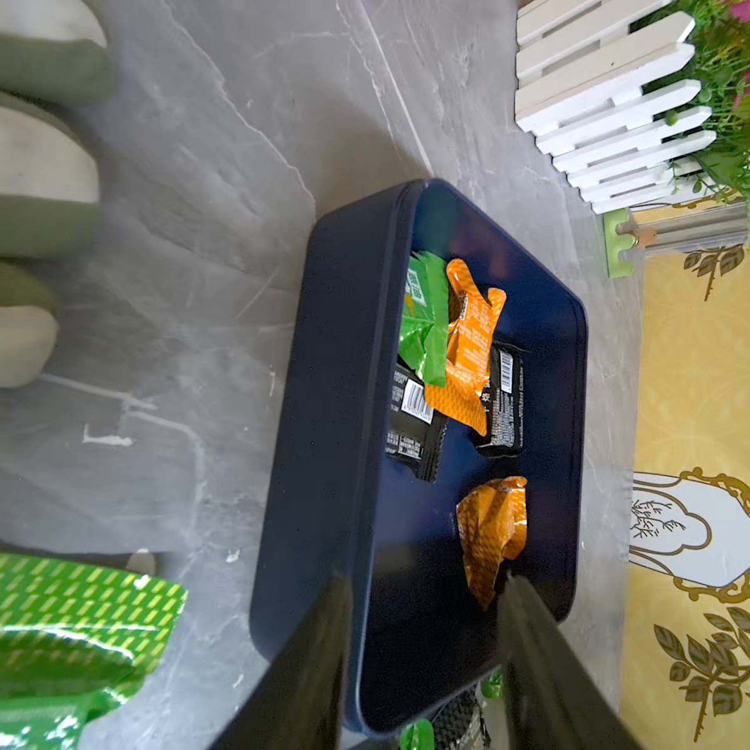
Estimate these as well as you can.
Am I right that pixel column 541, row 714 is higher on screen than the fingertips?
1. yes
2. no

2

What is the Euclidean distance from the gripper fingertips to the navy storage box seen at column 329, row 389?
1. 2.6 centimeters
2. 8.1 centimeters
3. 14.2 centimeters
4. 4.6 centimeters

2

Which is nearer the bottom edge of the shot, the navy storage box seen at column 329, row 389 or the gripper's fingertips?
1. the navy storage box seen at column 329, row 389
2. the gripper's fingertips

2

